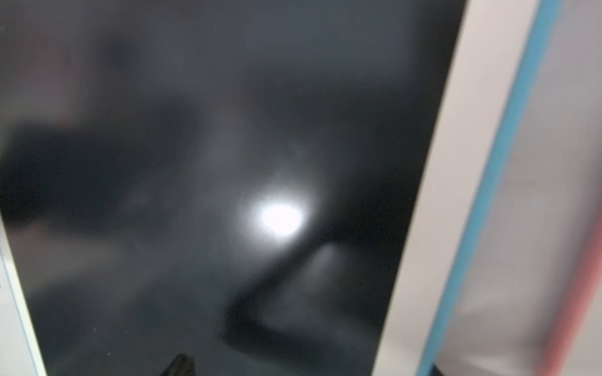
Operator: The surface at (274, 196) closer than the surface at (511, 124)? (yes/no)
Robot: No.
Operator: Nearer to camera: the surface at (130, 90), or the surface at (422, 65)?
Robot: The surface at (422, 65).
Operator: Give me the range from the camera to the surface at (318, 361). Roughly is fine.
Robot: 95 mm.
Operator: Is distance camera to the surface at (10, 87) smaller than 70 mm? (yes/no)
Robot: No.
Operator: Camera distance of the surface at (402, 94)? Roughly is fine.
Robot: 64 mm.
